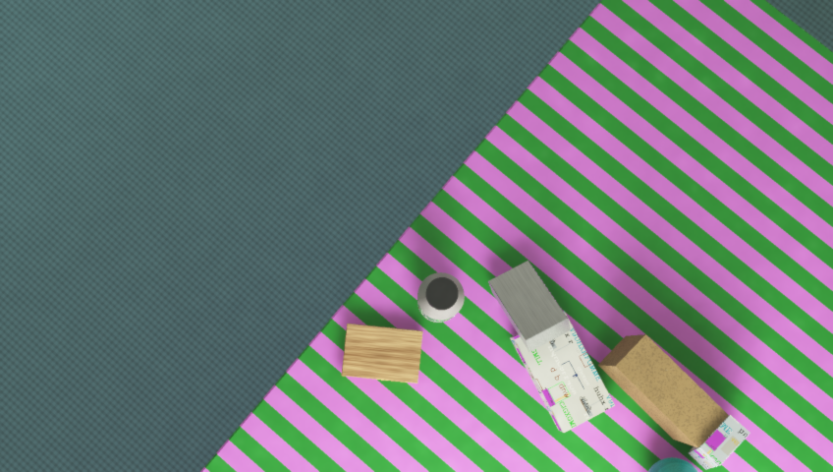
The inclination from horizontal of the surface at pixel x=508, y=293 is 34 deg.
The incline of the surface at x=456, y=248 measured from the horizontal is 0 deg.
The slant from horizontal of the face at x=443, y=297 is 0 deg.
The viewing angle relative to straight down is 8 deg.
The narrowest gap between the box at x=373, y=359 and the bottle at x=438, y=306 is 13 millimetres.
